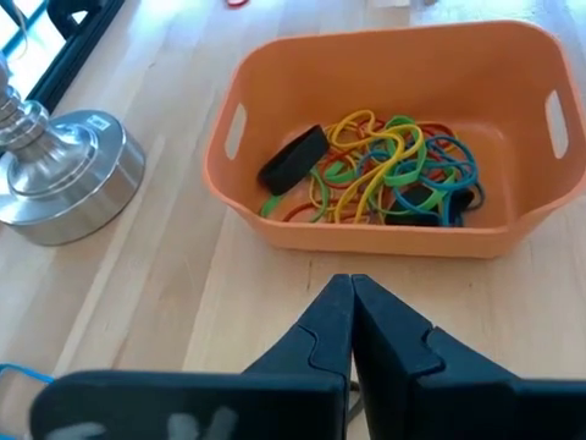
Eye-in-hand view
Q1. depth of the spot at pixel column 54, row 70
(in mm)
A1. That's 455 mm.

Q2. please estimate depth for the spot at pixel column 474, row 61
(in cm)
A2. I'd estimate 26.5 cm.

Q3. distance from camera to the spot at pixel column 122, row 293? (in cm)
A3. It's 28.8 cm away.

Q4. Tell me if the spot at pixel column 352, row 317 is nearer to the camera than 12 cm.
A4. yes

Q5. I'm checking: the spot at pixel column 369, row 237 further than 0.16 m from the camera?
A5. yes

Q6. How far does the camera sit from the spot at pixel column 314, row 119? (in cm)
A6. 32.4 cm, roughly.

